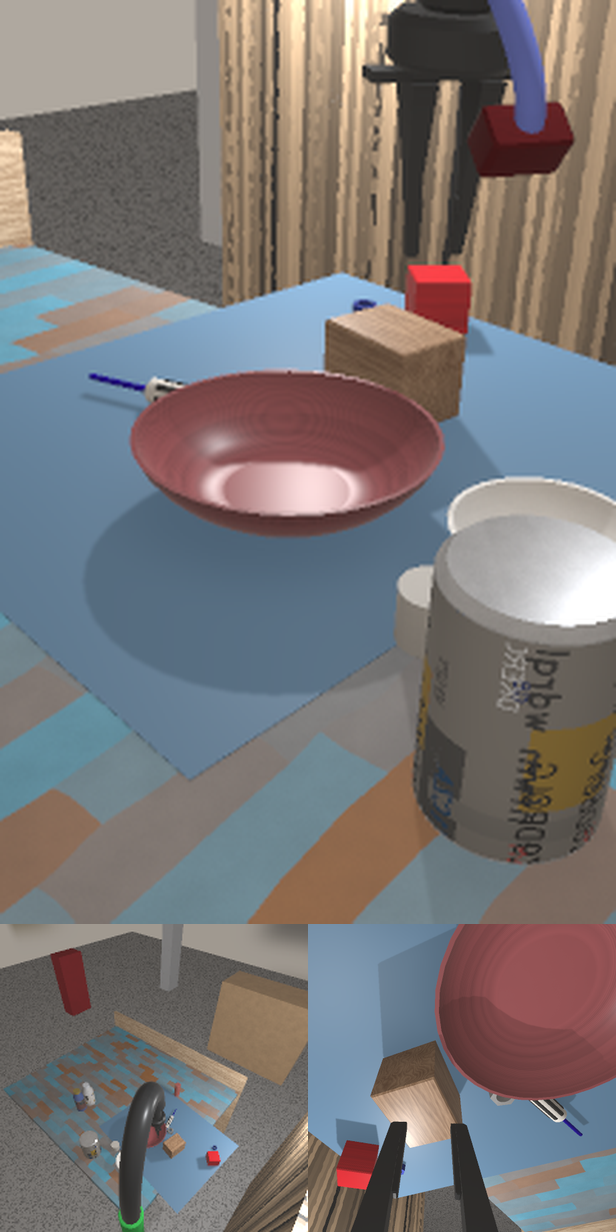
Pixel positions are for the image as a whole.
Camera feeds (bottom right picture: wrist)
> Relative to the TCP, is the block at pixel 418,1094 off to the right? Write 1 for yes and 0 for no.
0
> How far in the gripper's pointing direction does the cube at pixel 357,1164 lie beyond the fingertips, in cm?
11.1 cm
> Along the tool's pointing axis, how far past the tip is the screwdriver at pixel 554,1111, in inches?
4.7 in
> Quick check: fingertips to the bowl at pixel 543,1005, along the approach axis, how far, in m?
0.127 m
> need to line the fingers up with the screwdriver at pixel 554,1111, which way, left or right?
right
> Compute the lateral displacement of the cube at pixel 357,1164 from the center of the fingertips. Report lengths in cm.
left 9.7 cm
